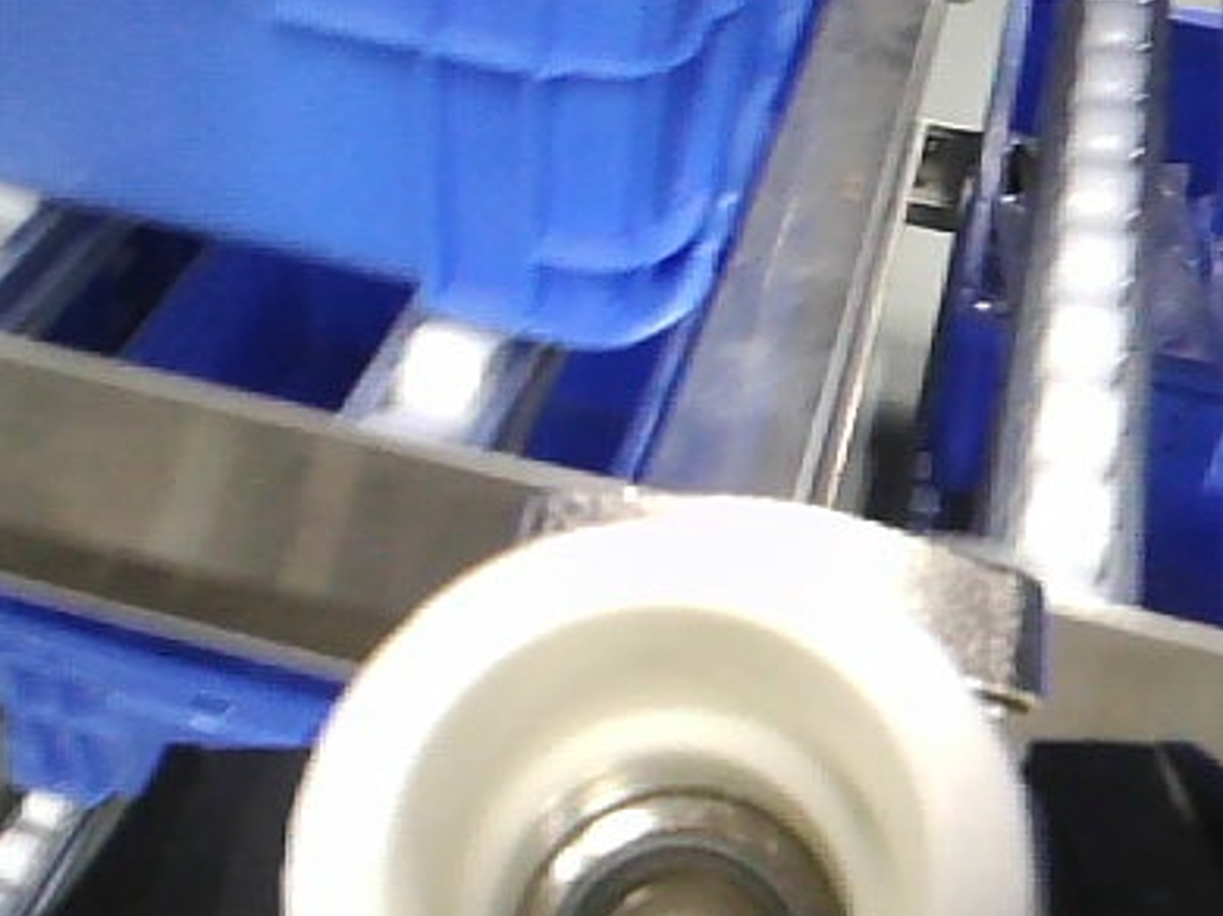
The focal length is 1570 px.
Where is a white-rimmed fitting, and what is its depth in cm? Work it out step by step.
Position in the image: (428, 770)
Edges: (286, 865), (1036, 865)
Span in pixels = 1036 - 286 = 750 px
Actual span ≈ 4.2 cm
Distance = focal length * actual span / span in pixels = 1570 * 4.2 / 750 = 8.8 cm
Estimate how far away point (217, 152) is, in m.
0.402
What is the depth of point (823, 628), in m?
0.096
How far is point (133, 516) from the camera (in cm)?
40.6
